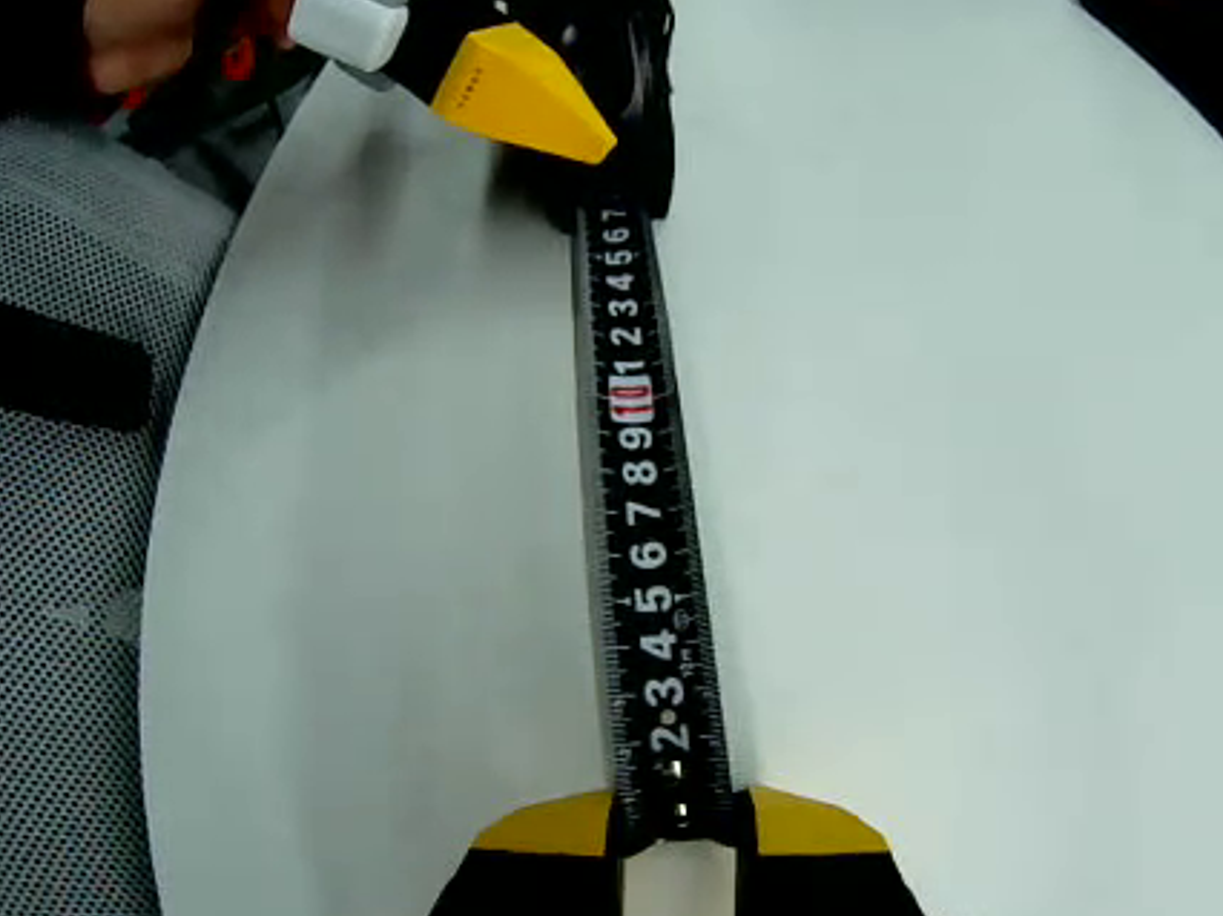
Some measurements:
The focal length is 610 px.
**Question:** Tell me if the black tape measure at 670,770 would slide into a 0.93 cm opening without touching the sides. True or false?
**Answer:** False

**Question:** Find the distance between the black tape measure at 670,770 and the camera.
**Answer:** 10.9 cm

